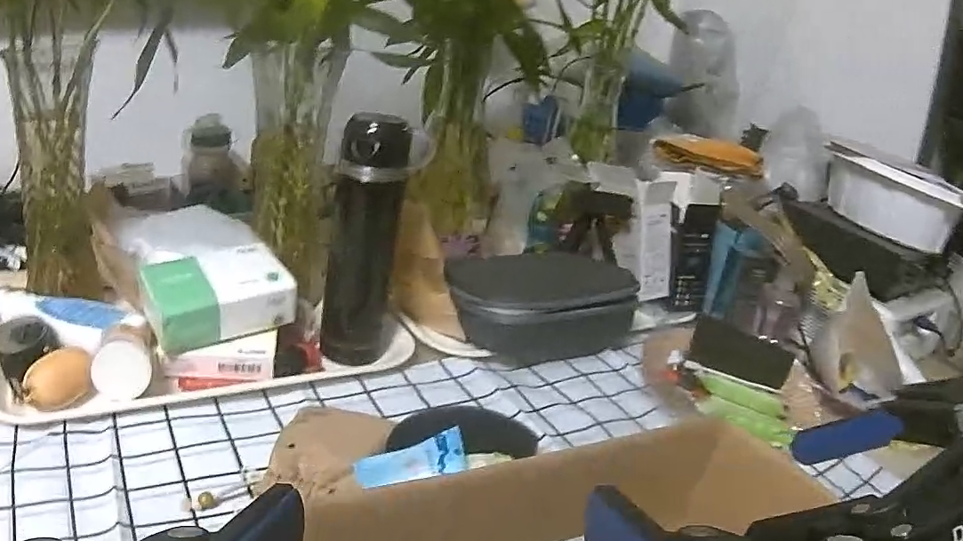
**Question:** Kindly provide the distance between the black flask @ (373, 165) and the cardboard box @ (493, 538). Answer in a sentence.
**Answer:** The direct distance between the black flask @ (373, 165) and the cardboard box @ (493, 538) works out to 14.5 in.

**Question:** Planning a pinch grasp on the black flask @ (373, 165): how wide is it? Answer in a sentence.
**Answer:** Width-wise, the black flask @ (373, 165) comes in at 2.3 in.

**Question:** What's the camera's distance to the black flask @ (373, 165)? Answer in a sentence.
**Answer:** From the lens, the black flask @ (373, 165) is about 21.6 in away.

